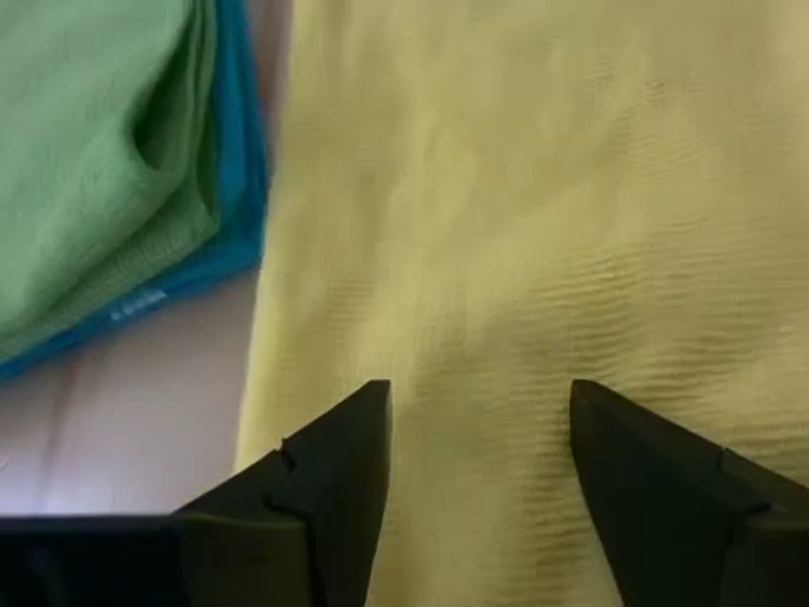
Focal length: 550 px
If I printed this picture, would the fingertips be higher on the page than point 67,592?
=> Yes.
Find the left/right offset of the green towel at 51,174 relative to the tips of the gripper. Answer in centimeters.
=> Left: 12.5 centimeters.
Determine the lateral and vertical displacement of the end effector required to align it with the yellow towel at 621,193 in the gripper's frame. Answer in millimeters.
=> Right: 35 millimeters, up: 37 millimeters.
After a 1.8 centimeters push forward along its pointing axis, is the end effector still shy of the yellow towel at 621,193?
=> Yes.
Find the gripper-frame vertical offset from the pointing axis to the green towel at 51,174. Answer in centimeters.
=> Up: 3.8 centimeters.
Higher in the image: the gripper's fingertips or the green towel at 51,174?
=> The green towel at 51,174.
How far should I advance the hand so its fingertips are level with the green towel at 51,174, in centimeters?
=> 7.0 centimeters.
